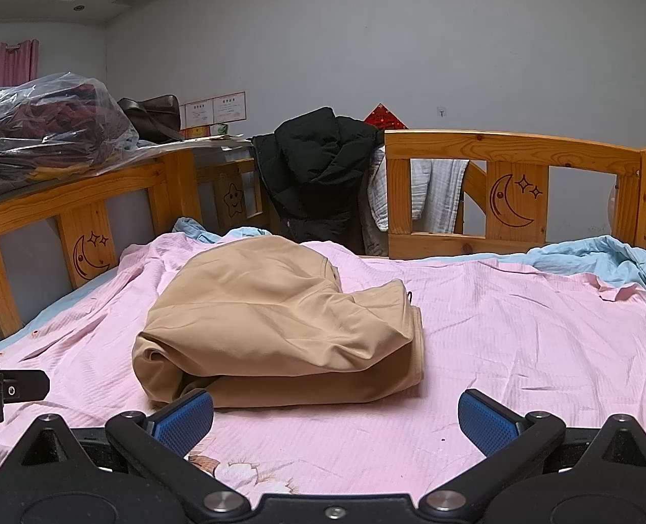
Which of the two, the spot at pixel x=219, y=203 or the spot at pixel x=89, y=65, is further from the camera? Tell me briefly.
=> The spot at pixel x=89, y=65 is further away.
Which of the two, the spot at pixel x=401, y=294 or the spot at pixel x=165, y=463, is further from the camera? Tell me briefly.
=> The spot at pixel x=401, y=294 is further away.
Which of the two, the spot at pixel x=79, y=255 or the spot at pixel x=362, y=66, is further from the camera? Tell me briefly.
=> The spot at pixel x=362, y=66 is further away.
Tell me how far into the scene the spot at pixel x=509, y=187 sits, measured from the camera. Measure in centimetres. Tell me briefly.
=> It's 63.4 centimeters away.
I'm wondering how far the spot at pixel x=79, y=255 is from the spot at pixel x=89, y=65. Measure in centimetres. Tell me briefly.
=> roughly 336.8 centimeters
